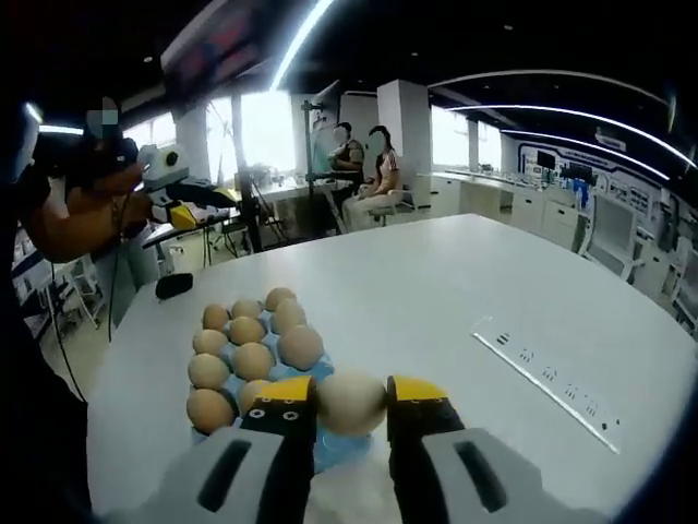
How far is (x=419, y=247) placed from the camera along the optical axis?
52.4 cm

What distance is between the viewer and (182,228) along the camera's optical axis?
0.736 feet

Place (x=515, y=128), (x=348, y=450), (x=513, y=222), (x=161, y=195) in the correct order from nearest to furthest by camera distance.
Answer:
(x=348, y=450), (x=161, y=195), (x=513, y=222), (x=515, y=128)

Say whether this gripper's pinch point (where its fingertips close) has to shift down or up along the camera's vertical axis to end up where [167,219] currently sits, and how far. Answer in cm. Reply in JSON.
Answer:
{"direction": "up", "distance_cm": 12.0}

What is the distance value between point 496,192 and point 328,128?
274.3 centimetres

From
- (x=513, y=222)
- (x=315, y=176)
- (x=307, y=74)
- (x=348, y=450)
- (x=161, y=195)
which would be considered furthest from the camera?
(x=307, y=74)

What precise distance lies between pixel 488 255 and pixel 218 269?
2.064ft

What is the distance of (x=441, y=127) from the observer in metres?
4.478

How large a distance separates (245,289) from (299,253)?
0.561ft

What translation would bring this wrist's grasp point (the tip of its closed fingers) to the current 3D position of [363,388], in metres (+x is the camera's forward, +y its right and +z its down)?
(-0.032, -0.006, 0.000)

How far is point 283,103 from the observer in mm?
3322

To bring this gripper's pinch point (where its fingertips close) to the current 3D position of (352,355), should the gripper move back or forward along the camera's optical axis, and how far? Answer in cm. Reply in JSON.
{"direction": "forward", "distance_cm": 12.0}

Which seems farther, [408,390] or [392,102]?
[392,102]

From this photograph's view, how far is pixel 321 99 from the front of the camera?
137.9 cm

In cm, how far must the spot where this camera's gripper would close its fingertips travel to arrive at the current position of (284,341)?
10.8

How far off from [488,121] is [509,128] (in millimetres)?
821

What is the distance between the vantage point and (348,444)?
0.416 feet

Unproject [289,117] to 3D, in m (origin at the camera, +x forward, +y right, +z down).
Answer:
(3.508, -1.178, -2.833)

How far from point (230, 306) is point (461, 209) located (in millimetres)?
2943

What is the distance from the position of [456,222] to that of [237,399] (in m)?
0.761

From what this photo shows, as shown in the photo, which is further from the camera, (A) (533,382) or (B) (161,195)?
(B) (161,195)

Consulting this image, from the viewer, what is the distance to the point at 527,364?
196 mm

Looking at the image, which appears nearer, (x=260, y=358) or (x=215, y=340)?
(x=260, y=358)

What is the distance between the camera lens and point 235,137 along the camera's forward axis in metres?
0.542

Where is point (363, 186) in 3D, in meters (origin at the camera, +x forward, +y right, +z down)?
(2.259, 0.117, -0.848)

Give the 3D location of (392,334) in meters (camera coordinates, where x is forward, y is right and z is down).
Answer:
(0.275, 0.049, 0.082)

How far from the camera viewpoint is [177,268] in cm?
225.8
